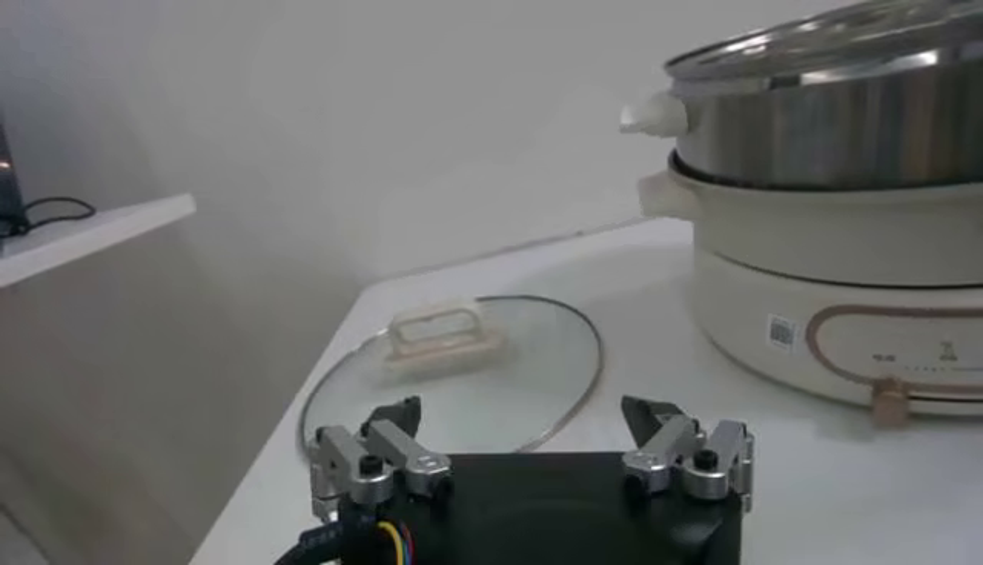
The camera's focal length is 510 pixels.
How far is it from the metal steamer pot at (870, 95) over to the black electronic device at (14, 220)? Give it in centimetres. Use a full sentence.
The real-world distance between the metal steamer pot at (870, 95) and the black electronic device at (14, 220) is approximately 76.6 centimetres.
